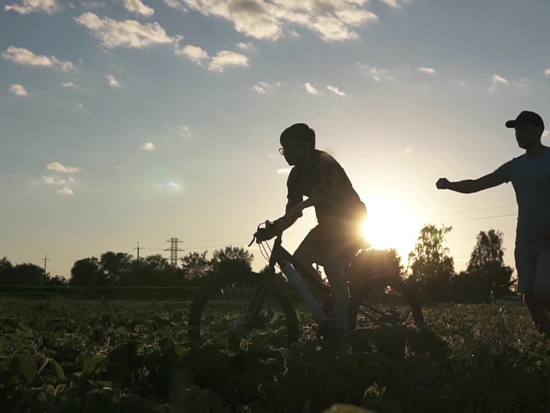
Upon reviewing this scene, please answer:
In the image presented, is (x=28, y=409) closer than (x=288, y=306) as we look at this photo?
Yes

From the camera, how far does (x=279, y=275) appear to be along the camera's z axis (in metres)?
5.38

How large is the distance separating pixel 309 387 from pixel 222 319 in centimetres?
273

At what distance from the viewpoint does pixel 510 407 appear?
3.37 meters

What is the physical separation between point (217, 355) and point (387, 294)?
300 centimetres

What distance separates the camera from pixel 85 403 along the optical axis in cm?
239

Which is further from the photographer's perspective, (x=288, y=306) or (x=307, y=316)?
(x=307, y=316)

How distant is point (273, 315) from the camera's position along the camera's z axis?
5.42 m

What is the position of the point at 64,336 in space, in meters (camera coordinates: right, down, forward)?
(-1.80, 1.11, 5.73)

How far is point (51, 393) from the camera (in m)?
2.69

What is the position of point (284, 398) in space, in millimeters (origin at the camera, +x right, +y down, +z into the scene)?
(43, 867, 3007)

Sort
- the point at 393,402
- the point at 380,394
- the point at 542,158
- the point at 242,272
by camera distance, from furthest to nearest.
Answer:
the point at 542,158
the point at 242,272
the point at 380,394
the point at 393,402

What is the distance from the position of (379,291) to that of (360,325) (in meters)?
0.37

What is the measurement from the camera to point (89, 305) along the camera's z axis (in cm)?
1682

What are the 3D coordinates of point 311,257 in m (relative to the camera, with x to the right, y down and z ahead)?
(0.32, 0.44, 5.71)

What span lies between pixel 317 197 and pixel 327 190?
0.10 m

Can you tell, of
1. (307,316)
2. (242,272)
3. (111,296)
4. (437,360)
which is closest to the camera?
(437,360)

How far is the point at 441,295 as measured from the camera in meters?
50.4

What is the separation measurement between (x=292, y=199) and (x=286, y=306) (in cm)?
108

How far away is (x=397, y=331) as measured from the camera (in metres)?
4.50

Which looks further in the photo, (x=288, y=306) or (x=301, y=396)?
(x=288, y=306)

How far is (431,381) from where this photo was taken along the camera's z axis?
337 cm

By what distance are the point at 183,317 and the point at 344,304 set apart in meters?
3.37
